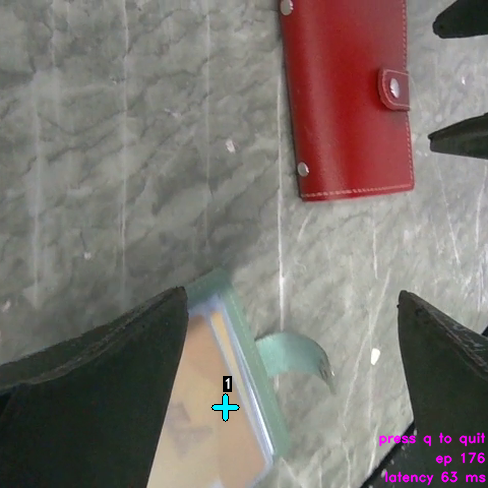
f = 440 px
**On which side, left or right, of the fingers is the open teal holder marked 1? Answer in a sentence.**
The side of the gripper that the open teal holder marked 1 is on is the left.

